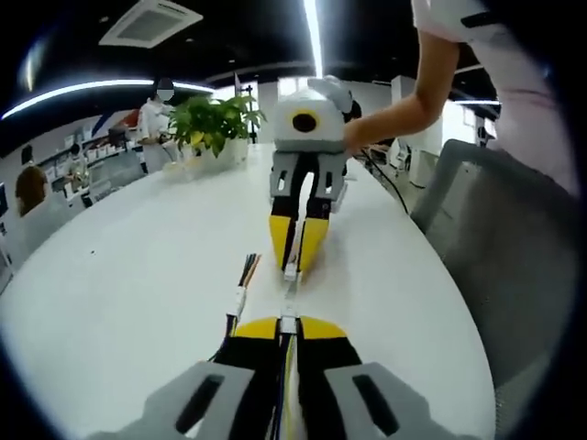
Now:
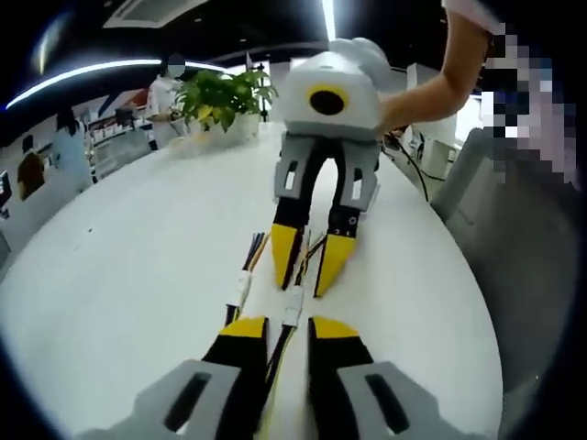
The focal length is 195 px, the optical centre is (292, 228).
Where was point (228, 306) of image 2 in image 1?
[228, 316]
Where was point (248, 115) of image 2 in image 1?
[237, 140]
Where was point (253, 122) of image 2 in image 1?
[242, 147]
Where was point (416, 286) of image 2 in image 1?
[397, 290]
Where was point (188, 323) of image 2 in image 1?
[192, 331]
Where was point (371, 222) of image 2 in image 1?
[354, 237]
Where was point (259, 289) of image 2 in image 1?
[255, 299]
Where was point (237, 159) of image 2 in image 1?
[228, 184]
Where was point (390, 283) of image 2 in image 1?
[371, 290]
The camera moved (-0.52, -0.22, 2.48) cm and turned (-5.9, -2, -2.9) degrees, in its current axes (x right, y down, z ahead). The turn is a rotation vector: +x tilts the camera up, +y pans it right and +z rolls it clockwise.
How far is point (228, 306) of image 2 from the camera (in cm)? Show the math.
Match in image 1: (228, 316)
Lens distortion: too large to triangulate
Estimated depth: about 13.4 cm
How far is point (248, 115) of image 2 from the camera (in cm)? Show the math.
Match in image 1: (237, 140)
Lens distortion: too large to triangulate
Estimated depth: about 57.8 cm
